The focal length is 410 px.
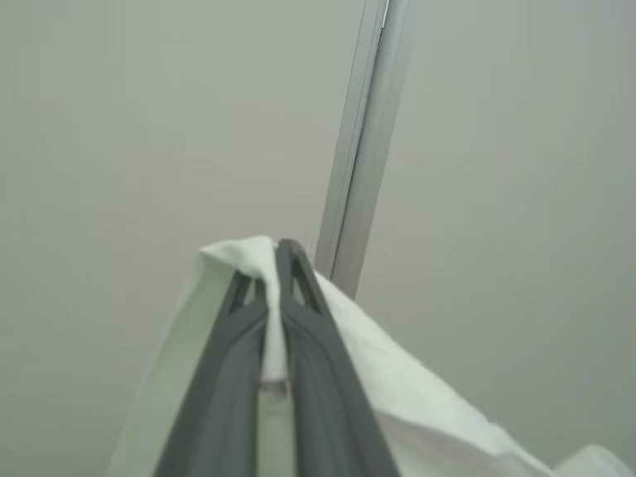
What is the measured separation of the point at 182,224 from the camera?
0.456 meters

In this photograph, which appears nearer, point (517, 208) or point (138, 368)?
point (138, 368)

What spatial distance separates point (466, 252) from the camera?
60.4 centimetres

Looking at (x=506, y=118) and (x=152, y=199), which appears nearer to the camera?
(x=152, y=199)

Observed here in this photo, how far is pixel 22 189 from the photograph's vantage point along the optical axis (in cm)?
39.0

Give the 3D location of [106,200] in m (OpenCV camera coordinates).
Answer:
(-0.229, -0.040, 0.421)

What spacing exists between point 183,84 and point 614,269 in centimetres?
74.6

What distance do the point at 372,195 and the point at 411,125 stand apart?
0.336ft

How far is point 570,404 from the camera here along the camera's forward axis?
2.500 ft

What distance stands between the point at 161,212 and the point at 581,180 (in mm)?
619

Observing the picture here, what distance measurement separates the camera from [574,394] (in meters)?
0.759

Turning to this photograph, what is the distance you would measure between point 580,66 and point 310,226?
458 mm

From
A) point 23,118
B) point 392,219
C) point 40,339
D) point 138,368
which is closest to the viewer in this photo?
point 23,118

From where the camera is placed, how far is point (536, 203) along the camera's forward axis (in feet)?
2.061

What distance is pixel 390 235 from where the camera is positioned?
557 millimetres

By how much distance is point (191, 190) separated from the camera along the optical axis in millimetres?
451

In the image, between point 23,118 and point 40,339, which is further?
point 40,339

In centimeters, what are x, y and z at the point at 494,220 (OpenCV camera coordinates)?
(25.7, -2.6, 60.9)

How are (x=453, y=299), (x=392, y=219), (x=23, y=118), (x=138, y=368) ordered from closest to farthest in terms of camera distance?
(x=23, y=118) < (x=138, y=368) < (x=392, y=219) < (x=453, y=299)

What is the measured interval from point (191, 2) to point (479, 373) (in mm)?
659

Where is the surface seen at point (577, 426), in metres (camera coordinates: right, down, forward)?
(0.482, 0.350, 0.784)

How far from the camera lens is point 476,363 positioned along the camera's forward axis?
2.169 feet

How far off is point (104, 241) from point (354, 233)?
12.03 inches
